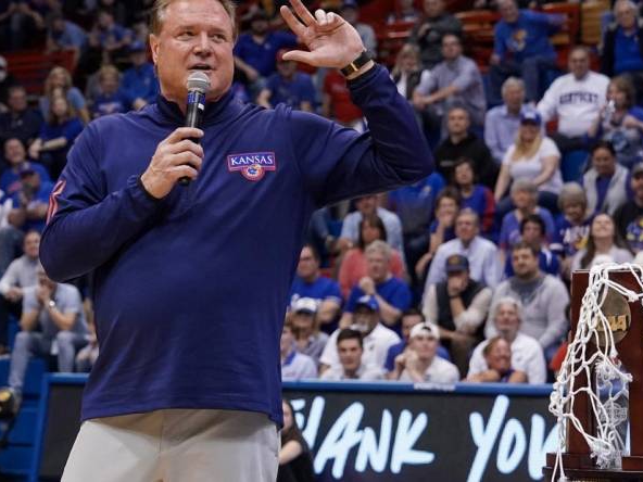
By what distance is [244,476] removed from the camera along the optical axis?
11.7 feet

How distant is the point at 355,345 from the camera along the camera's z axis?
1129 cm

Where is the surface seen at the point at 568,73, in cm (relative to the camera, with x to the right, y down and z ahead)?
(264, -179, 1549)

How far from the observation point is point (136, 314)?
11.7ft

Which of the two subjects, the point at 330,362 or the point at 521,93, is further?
the point at 521,93

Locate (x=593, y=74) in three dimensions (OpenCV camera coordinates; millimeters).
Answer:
(2771, -1698, 14751)

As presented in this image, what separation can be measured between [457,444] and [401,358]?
285 centimetres

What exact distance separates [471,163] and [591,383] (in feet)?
34.2

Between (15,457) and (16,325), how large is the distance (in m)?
2.39

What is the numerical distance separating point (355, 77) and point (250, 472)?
1043 mm

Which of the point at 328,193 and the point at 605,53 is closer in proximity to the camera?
the point at 328,193

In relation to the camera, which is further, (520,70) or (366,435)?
(520,70)

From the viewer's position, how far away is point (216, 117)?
151 inches

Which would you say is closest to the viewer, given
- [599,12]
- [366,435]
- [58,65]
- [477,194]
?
[366,435]

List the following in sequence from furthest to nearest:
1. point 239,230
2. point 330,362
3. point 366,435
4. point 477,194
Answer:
point 477,194
point 330,362
point 366,435
point 239,230

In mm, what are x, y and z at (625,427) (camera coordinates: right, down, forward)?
(849, 521, 4049)

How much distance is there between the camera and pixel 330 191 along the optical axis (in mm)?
3857

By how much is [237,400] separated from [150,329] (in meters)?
0.28

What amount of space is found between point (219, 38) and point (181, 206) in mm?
461

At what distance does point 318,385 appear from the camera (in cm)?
913

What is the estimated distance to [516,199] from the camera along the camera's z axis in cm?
1307

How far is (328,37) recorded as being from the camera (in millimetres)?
3797

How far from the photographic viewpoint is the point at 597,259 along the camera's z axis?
1125 centimetres
